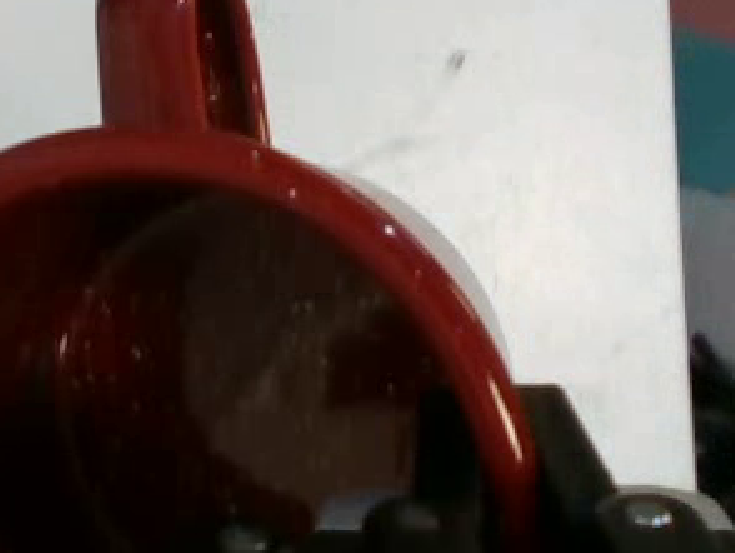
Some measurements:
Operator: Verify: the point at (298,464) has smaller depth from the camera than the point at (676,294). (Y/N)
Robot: Y
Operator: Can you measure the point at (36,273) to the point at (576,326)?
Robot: 227 millimeters
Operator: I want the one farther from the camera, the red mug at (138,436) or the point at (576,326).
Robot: the point at (576,326)
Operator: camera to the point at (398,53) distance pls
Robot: 449 millimeters
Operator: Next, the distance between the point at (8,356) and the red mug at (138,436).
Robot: 27 millimeters
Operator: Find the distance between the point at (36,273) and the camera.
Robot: 212 millimeters
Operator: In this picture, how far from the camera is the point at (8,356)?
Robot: 217 millimeters
